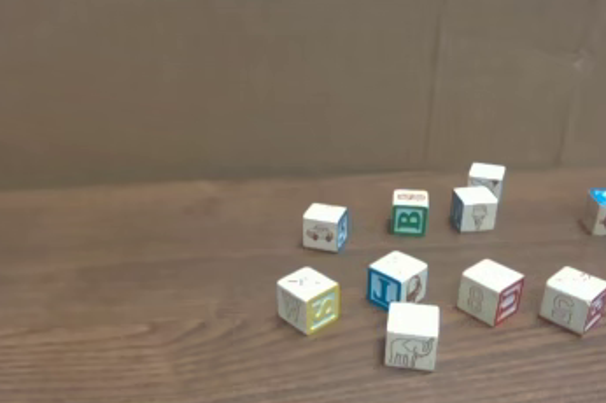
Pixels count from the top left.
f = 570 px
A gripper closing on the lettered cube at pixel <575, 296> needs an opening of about 4.0 centimeters.
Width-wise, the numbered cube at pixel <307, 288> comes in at 4.2 centimeters.
